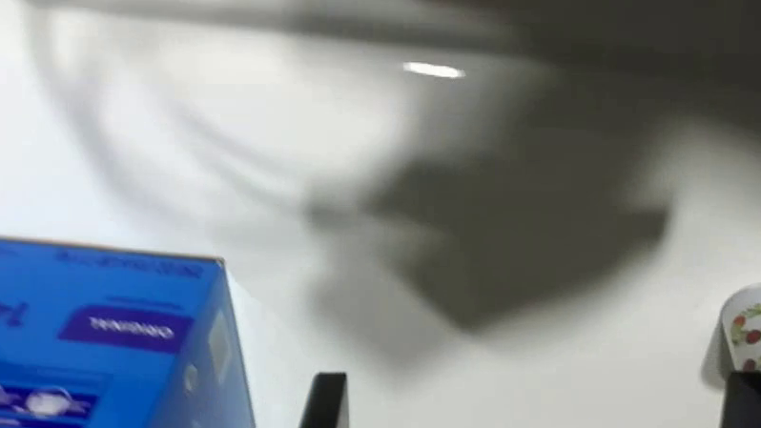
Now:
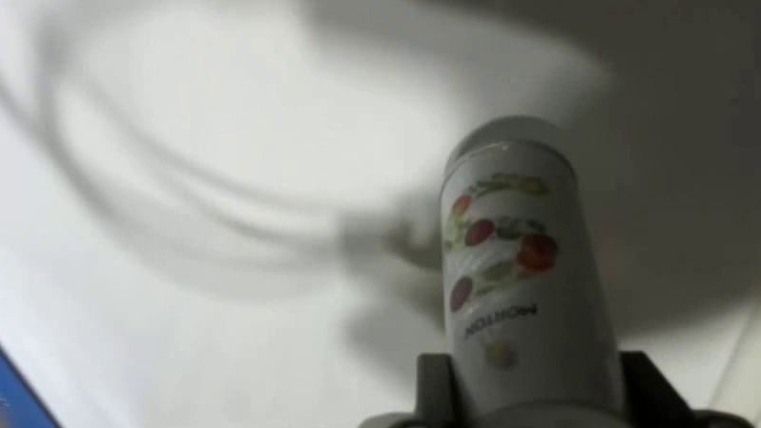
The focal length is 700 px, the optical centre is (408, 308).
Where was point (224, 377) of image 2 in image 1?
[404, 426]
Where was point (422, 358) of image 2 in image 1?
on the gripper
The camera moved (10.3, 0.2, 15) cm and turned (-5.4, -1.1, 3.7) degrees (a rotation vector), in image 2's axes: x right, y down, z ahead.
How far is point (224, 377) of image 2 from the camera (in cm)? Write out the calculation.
Same point in image 1: (404, 426)
Lens distortion: small
With the camera's turn undone = (404, 426) rotated by (5.4, 1.1, -3.7) degrees = (423, 359)
Parallax in x = 423 − 224 = 199 px
Pixels from centre = 423 − 408 = 15 px
Depth = (focal length × move right − pixels from centre × move ahead) / parallax = (700 × 10.3 − 15 × 15) / 199 = (7210 − 225) / 199 = 6985 / 199 = 35.1 cm
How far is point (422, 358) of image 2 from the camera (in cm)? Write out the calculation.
Same point in image 1: it moves with the camera, so can't triangulate
Depth by eye ≈ 16.1 cm
